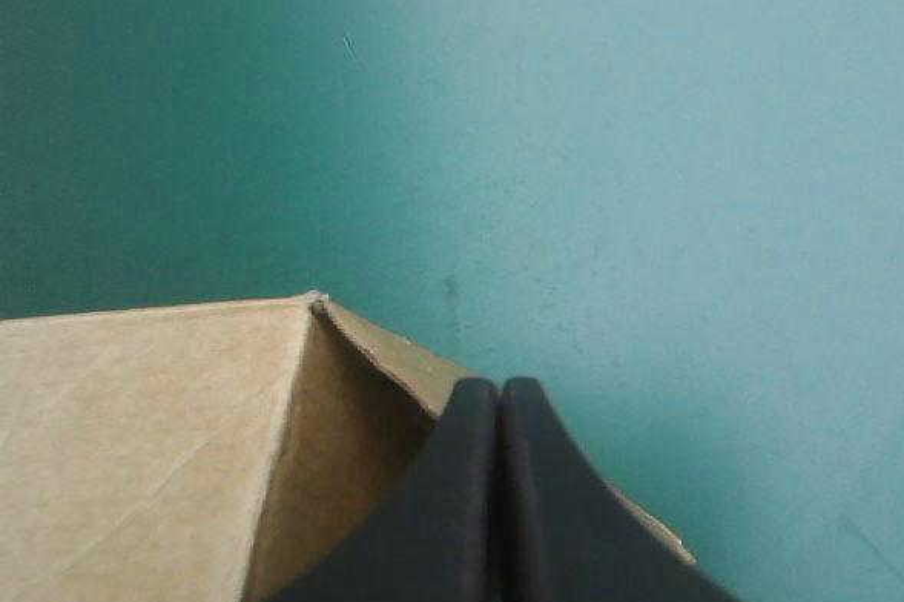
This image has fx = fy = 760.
Sideways adjustment for the box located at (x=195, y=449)? No need to be exact.
Left: 6 centimeters.

